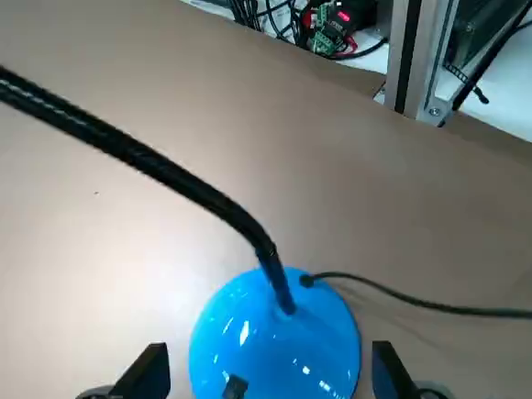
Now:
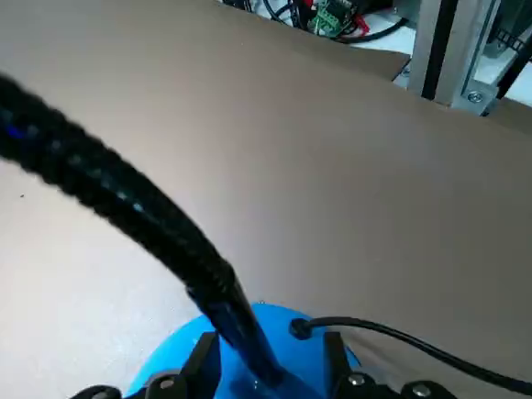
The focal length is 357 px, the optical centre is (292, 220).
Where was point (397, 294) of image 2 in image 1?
[370, 258]
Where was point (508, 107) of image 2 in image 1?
[460, 118]
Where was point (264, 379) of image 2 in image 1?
[286, 311]
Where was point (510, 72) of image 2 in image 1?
[465, 88]
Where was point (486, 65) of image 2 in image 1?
[447, 81]
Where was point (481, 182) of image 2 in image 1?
[433, 178]
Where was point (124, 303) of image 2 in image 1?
[184, 268]
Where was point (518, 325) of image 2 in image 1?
[448, 275]
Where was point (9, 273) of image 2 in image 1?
[99, 249]
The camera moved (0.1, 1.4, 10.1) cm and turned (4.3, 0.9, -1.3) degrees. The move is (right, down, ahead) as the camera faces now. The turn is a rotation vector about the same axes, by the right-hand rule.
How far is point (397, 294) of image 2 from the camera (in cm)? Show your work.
Same point in image 1: (370, 258)
Lens distortion: small
With the camera's turn undone = (370, 258) rotated by (-4.3, -0.9, 1.3) degrees = (364, 287)
Shift in x = 364 − 397 = -33 px
Pixels from centre = 364 − 292 = 72 px
Depth = (focal length × move right − pixels from centre × move ahead) / shift = (357 × 0.1 − 72 × 10.1) / (-33) = (35.7 − 727.2) / (-33) = -691.5 / (-33) = 21.0 cm
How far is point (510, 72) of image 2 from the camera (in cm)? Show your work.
Same point in image 1: (465, 88)
Lens distortion: small
With the camera's turn undone = (465, 88) rotated by (-4.3, -0.9, 1.3) degrees = (457, 122)
Shift in x = 457 − 510 = -53 px
Pixels from centre = 457 − 292 = 165 px
Depth = (focal length × move right − pixels from centre × move ahead) / shift = (357 × 0.1 − 165 × 10.1) / (-53) = (35.7 − 1666.5) / (-53) = -1630.8 / (-53) = 30.8 cm
